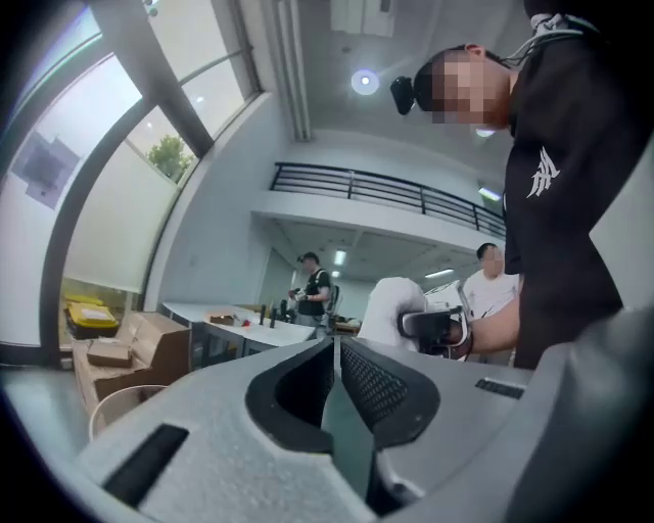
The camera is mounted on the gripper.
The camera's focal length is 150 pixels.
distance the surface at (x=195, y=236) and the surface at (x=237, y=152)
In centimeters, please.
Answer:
134.6 cm
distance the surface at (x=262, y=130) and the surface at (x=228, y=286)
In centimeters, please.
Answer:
277.9 cm
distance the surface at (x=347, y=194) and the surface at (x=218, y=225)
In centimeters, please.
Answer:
226.4 cm
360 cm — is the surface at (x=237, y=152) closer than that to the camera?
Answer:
yes
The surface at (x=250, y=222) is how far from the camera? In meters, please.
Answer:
2.593 m
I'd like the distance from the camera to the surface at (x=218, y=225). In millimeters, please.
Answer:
1806 mm
